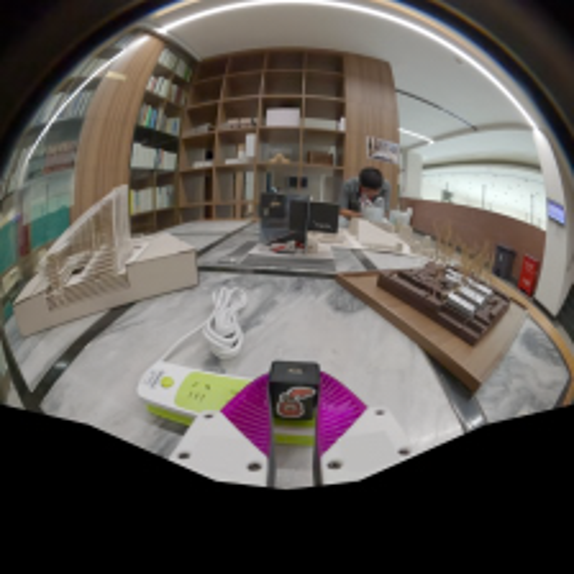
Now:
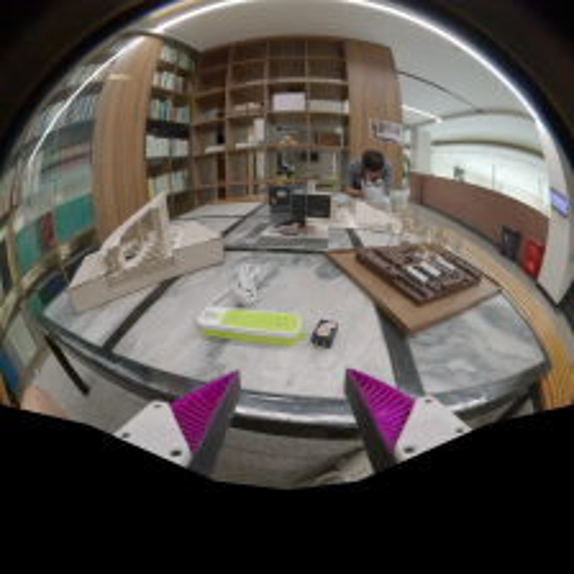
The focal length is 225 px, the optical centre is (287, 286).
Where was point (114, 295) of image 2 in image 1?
[57, 321]
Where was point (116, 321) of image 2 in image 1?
[50, 359]
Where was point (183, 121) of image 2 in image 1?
[173, 133]
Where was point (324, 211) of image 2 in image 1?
[330, 224]
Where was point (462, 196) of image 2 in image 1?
[454, 218]
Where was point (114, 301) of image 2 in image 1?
[55, 328]
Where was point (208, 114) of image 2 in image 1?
[199, 127]
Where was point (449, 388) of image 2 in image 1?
out of view
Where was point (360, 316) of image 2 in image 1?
[411, 372]
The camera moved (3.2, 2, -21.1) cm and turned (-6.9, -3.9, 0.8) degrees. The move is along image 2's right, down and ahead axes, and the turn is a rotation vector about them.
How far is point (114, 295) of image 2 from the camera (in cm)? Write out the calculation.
In image 1: (57, 321)
Lens distortion: too large to triangulate
Estimated depth ~ 50.9 cm
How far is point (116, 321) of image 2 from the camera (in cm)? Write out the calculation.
In image 1: (50, 359)
Lens distortion: too large to triangulate
Estimated depth ~ 42.9 cm
